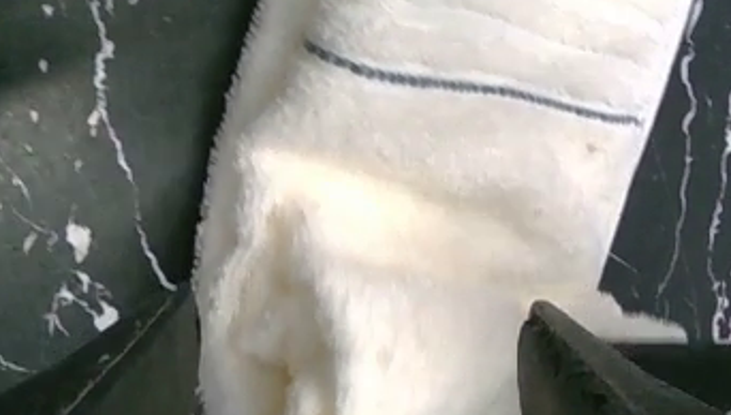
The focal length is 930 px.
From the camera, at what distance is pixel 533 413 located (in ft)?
0.420

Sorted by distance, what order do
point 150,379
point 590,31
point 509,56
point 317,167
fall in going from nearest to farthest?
point 150,379, point 317,167, point 509,56, point 590,31

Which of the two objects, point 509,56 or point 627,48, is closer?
point 509,56

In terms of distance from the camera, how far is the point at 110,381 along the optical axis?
0.102 meters

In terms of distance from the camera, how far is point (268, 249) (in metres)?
0.205

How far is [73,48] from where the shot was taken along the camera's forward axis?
0.189 metres

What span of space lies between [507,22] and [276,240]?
8.2 cm

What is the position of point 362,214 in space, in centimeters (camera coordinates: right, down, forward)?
(-0.1, 0.2, 22.3)

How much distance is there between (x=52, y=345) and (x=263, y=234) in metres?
0.054

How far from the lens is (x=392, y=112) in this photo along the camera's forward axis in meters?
0.214

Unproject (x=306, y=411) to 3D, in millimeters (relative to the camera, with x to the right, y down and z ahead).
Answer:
(-12, 43, 197)

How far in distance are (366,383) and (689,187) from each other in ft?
0.678

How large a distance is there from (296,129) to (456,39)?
0.046 metres

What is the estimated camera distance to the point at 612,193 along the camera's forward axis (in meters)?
0.292

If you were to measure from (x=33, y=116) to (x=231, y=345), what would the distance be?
0.065 metres

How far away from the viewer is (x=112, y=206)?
0.207 meters

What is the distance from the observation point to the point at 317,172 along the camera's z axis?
0.215 meters

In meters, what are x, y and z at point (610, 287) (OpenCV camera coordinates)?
(0.092, 0.030, 0.346)

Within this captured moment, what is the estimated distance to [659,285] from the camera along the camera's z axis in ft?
1.210

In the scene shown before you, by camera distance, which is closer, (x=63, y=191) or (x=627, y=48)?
(x=63, y=191)

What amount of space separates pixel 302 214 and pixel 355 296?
23mm

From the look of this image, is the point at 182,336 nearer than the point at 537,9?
Yes

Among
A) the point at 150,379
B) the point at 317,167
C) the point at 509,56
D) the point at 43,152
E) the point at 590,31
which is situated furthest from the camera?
the point at 590,31
